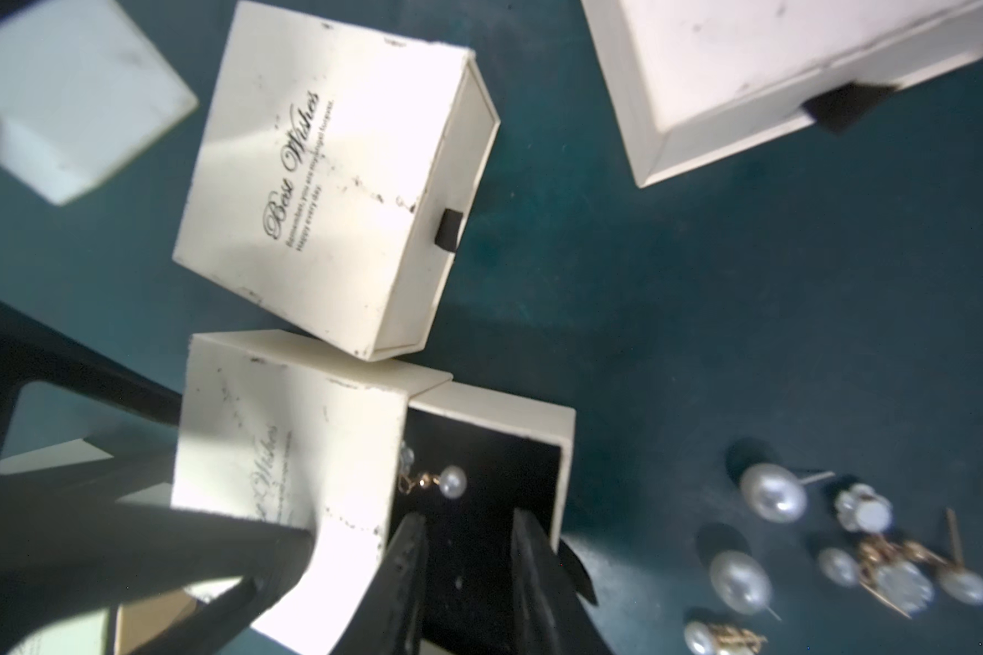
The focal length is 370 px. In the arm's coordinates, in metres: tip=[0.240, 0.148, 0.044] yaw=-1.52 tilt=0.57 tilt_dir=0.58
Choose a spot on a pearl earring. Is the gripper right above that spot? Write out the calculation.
Pearl earring: pixel (452, 480)
Where the gripper would land: (457, 537)
Offset right in the picture ≈ -0.001 m
Offset up in the picture ≈ 0.014 m
Picture right, in the arm's axes = (cos(yaw), sin(yaw)) = (cos(-1.52), sin(-1.52)) = (0.051, -0.999)
Picture up, in the arm's axes = (-sin(yaw), cos(yaw)) = (0.999, 0.051)
Move = offset right × picture right + offset up × picture up = -0.001 × (0.051, -0.999) + 0.014 × (0.999, 0.051) = (0.014, 0.002) m
Target = tip + move = (0.240, 0.148) + (0.014, 0.002) = (0.254, 0.150) m
Length of the move = √(0.014² + 0.002²) = 0.014 m
Lined up (within 0.02 m)? 0.014 < 0.02, so yes
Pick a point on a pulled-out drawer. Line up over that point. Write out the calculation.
Pulled-out drawer: pixel (565, 449)
Where the gripper would land: (457, 537)
Offset right in the picture ≈ 0.027 m
Offset up in the picture ≈ 0.024 m
Picture right, in the arm's axes = (cos(yaw), sin(yaw)) = (cos(-1.52), sin(-1.52)) = (0.051, -0.999)
Picture up, in the arm's axes = (-sin(yaw), cos(yaw)) = (0.999, 0.051)
Move = offset right × picture right + offset up × picture up = 0.027 × (0.051, -0.999) + 0.024 × (0.999, 0.051) = (0.025, -0.026) m
Target = tip + move = (0.240, 0.148) + (0.025, -0.026) = (0.265, 0.122) m
Length of the move = √(0.025² + (-0.026)²) = 0.036 m
Lined up before the move (within 0.02 m)? 0.036 ≥ 0.02, so no
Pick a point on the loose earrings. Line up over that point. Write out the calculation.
Loose earrings: pixel (771, 494)
Where the gripper would land: (457, 537)
Offset right in the picture ≈ 0.078 m
Offset up in the picture ≈ 0.011 m
Picture right, in the arm's axes = (cos(yaw), sin(yaw)) = (cos(-1.52), sin(-1.52)) = (0.051, -0.999)
Picture up, in the arm's axes = (-sin(yaw), cos(yaw)) = (0.999, 0.051)
Move = offset right × picture right + offset up × picture up = 0.078 × (0.051, -0.999) + 0.011 × (0.999, 0.051) = (0.015, -0.077) m
Target = tip + move = (0.240, 0.148) + (0.015, -0.077) = (0.255, 0.071) m
Length of the move = √(0.015² + (-0.077)²) = 0.078 m
Lined up before the move (within 0.02 m)? 0.078 ≥ 0.02, so no
